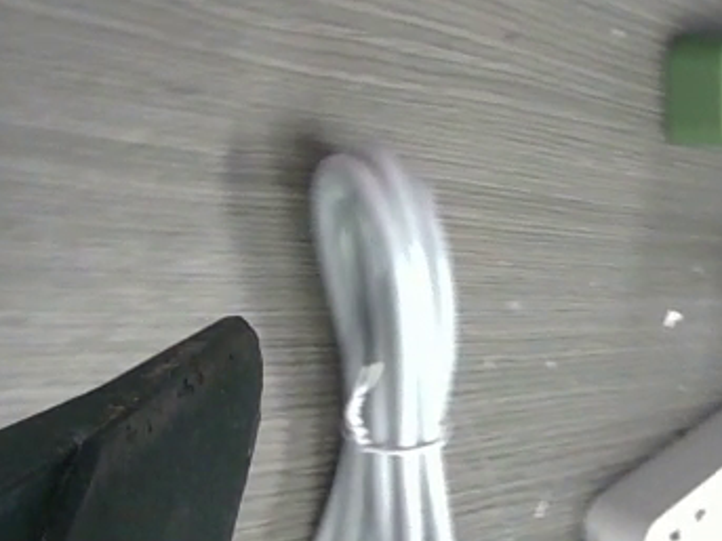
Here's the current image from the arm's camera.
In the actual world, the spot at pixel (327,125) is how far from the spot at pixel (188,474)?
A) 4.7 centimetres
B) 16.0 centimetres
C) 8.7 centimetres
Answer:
B
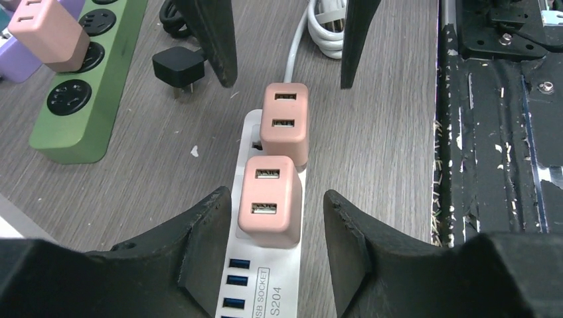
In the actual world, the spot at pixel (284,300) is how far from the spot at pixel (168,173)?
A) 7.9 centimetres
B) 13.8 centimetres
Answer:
B
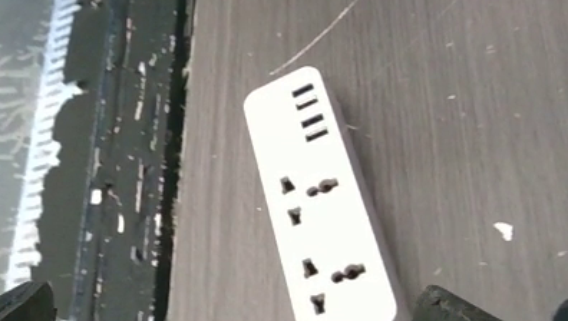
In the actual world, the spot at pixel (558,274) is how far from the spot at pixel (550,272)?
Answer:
0.4 centimetres.
